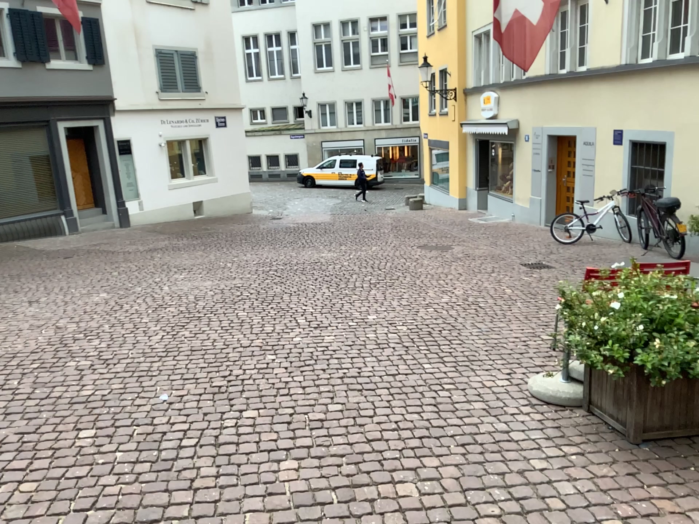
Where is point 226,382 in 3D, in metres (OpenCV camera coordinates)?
(-0.88, 0.90, 4.33)

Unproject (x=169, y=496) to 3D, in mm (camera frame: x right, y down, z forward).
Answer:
(-826, 1112, 2740)

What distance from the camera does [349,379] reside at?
14.4 feet

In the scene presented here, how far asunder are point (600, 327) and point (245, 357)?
2.90 meters

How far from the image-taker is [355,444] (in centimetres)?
327

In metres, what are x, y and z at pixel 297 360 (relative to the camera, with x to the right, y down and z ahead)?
(-0.39, 0.82, 4.85)

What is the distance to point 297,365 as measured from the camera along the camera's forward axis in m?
4.71

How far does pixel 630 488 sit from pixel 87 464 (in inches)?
108

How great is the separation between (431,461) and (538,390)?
1150 mm

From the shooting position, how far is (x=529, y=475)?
113 inches

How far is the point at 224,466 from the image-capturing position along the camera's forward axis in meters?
3.03

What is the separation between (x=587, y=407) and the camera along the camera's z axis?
11.9 ft

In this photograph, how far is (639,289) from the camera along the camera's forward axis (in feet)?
10.3

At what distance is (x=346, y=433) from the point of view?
11.2 feet

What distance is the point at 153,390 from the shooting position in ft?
13.7

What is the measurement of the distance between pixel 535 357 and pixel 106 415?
128 inches
